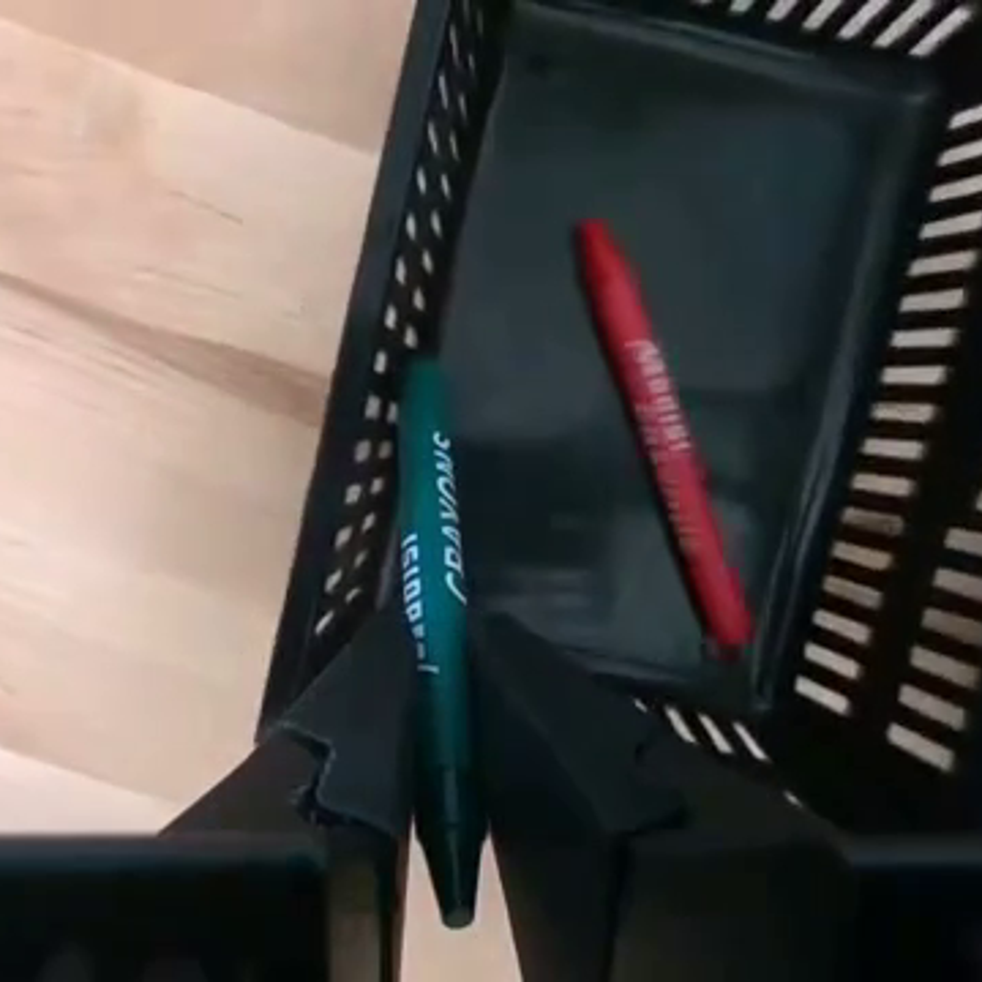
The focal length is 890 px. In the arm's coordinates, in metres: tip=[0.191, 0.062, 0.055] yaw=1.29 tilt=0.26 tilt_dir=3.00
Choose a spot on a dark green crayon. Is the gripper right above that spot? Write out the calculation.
Dark green crayon: at (429, 628)
Where the gripper would land: (434, 554)
Error right in the image ≈ -0.003 m
Error up in the image ≈ 0.003 m
Image right, in the arm's axes = (cos(yaw), sin(yaw)) = (cos(1.29), sin(1.29)) = (0.277, 0.961)
Image up, in the arm's axes = (-sin(yaw), cos(yaw)) = (-0.961, 0.277)
Move = error right * image right + error up * image up = -0.003 * (0.277, 0.961) + 0.003 * (-0.961, 0.277) = (-0.004, -0.002) m
Goal = tip + move = (0.191, 0.062) + (-0.004, -0.002) = (0.187, 0.060) m
Distance to move = sqrt((-0.004)^2 + (-0.002)^2) = 0.004 m
Lined up (within 0.02 m)? 0.004 < 0.02, so yes
